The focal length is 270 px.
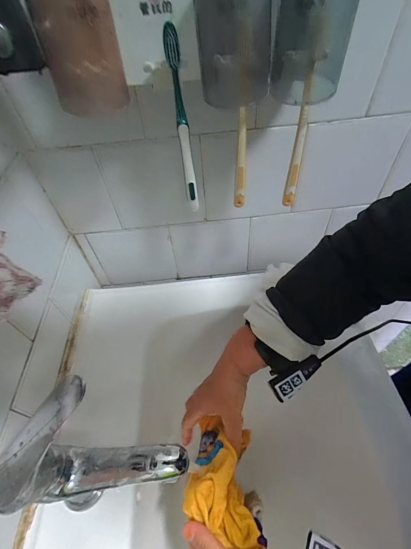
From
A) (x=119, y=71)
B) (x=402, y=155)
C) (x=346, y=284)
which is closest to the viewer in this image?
(x=119, y=71)

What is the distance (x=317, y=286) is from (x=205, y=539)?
29.4cm

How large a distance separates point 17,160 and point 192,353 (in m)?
0.398

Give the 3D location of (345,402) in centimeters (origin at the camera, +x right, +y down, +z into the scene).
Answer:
(22.2, 20.2, 43.3)

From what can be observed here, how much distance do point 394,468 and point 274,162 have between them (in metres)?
0.479

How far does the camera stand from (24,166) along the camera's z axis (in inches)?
15.22

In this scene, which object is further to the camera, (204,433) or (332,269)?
(204,433)

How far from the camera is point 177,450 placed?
26.8 cm

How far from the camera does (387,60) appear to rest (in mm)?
315

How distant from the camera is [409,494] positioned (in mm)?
355

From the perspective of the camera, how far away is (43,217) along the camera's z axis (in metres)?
0.435

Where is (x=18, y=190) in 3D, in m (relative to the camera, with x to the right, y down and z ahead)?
(-0.257, -0.115, 0.375)

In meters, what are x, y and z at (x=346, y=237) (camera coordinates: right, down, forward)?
(0.158, -0.041, 0.306)

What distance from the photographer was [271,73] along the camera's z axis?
258 mm

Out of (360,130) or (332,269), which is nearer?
(332,269)

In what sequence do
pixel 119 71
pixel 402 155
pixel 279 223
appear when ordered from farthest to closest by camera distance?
pixel 279 223 → pixel 402 155 → pixel 119 71

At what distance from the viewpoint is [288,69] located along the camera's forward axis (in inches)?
9.97

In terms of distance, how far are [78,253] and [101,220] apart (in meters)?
0.096

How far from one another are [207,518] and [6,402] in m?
0.258

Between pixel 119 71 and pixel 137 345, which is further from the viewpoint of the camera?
pixel 137 345

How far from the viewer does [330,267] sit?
316 millimetres

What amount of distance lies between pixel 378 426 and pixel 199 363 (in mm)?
287

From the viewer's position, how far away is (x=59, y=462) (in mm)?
250
